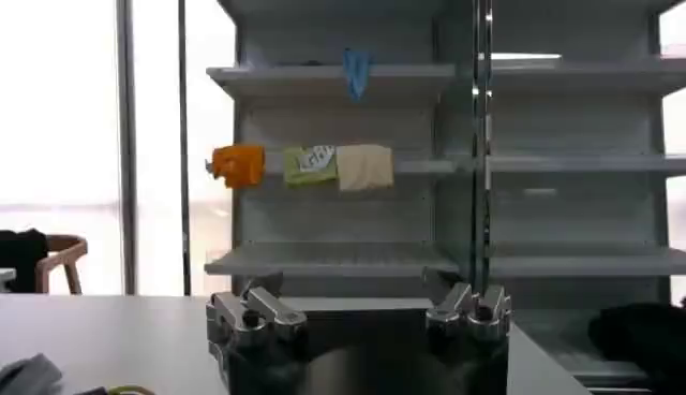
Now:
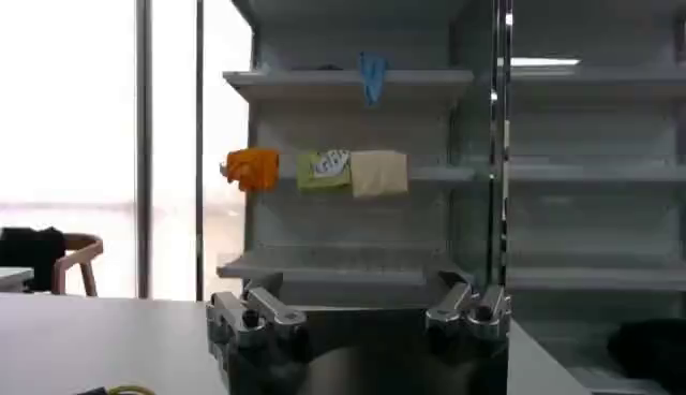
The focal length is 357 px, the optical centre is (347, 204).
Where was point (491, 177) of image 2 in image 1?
[474, 171]
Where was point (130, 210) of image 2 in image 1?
[114, 209]
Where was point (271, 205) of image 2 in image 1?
[258, 201]
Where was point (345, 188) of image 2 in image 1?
[332, 182]
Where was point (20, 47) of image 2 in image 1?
out of view
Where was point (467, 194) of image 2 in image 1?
[452, 187]
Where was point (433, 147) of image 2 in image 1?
[418, 141]
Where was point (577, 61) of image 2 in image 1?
[558, 56]
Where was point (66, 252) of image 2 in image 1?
[49, 253]
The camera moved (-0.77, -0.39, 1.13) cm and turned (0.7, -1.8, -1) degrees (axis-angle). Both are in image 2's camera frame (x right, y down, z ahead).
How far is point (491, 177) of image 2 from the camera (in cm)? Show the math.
Same point in image 1: (474, 171)
Lens distortion: small
Without the rotation = (474, 171) rotated by (-0.7, 1.8, 1) degrees = (487, 177)
Parallax in x = 487 - 491 = -4 px, too small to triangulate
Depth ≈ 110.3 cm
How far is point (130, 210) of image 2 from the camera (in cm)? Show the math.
Same point in image 1: (114, 209)
Lens distortion: small
Without the rotation = (114, 209) rotated by (-0.7, 1.8, 1) degrees = (130, 209)
Parallax in y = 209 - 210 = -1 px, too small to triangulate
Depth ≈ 197.7 cm
